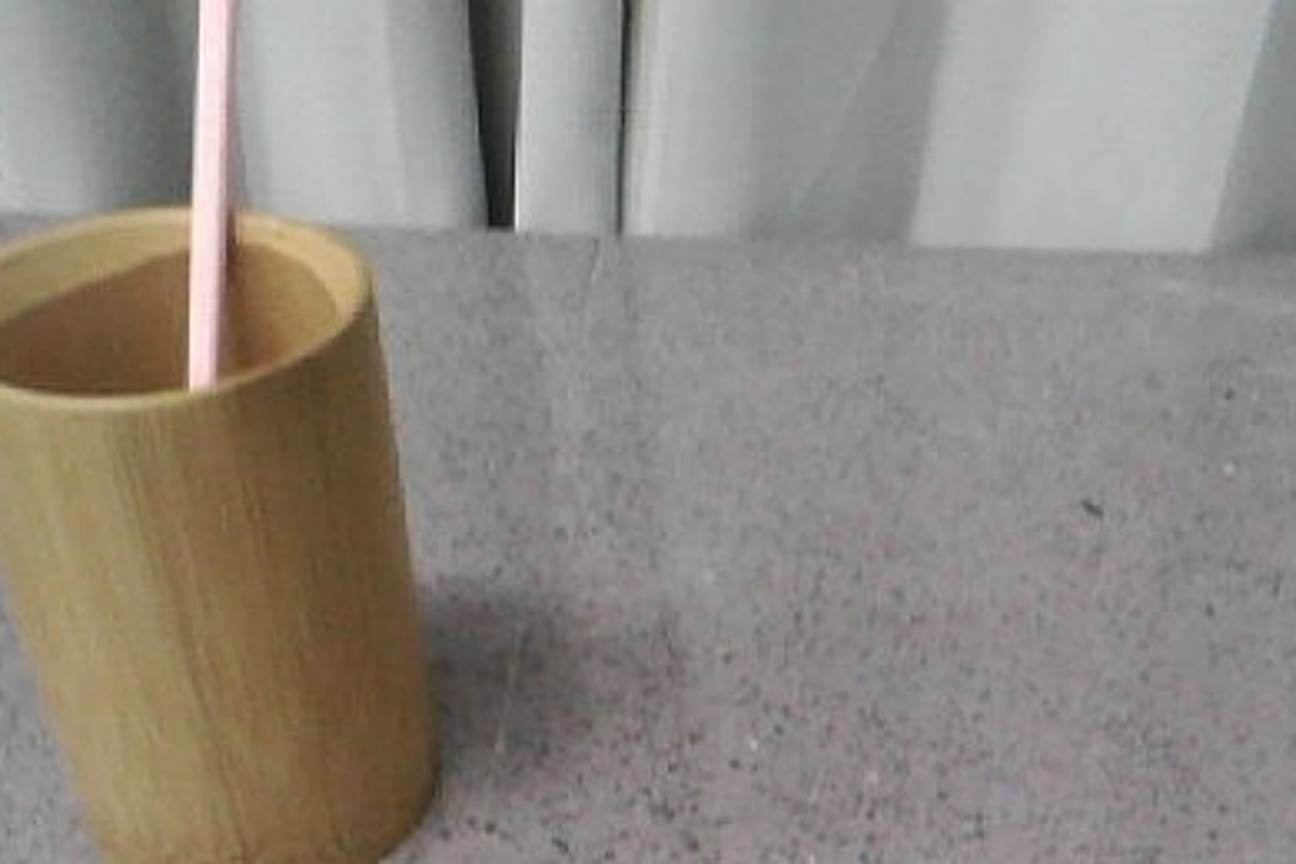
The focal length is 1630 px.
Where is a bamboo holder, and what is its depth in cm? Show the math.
Pixel: (201, 556)
Endpoints: (14, 614), (401, 493)
Size in pixels = √((401 − 14)² + (614 − 493)²) = 405 px
Physical size ≈ 7.6 cm
Depth = focal length × physical size ÷ size in pixels = 1630 × 7.6 ÷ 405 = 30.6 cm
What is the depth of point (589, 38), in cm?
59.8
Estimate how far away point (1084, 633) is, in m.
0.454
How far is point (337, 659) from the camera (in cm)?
33.1
